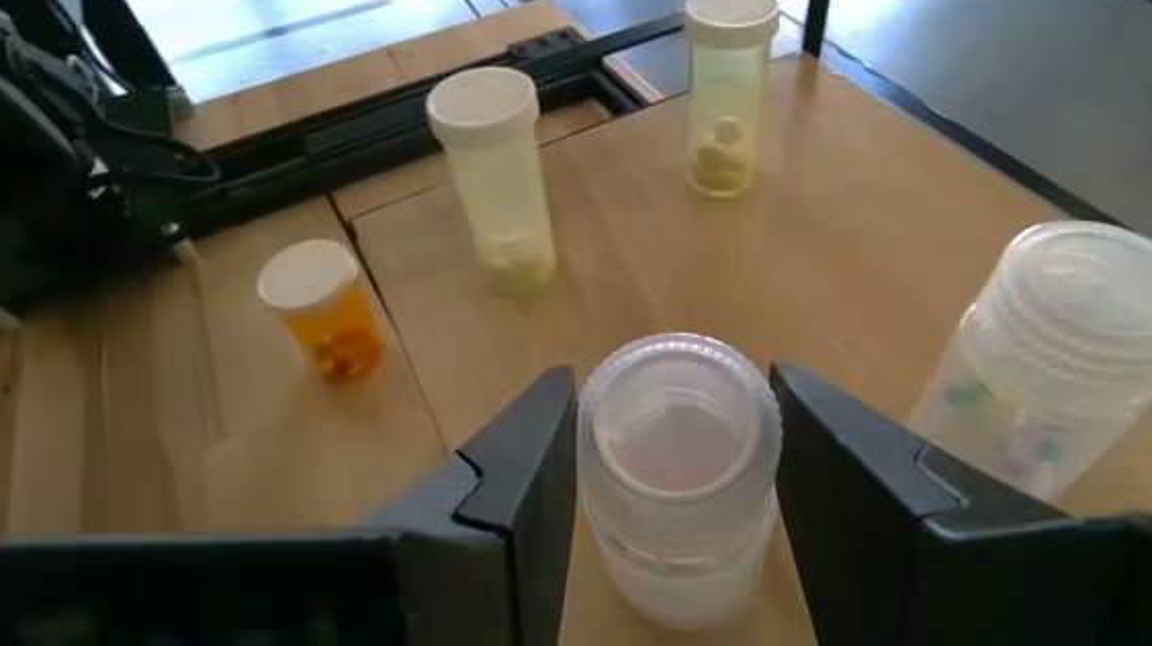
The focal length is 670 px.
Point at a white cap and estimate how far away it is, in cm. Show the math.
Position in the image: (483, 107)
Endpoints: (428, 117), (534, 94)
Apparent span = sqrt((534 - 428)^2 + (117 - 94)^2) = 108 px
True span ≈ 2.6 cm
Distance from the camera = focal length * true span / apparent span = 670 * 2.6 / 108 = 16.1 cm
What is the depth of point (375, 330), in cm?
36.2
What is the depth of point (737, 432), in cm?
9.5
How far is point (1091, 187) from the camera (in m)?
1.715
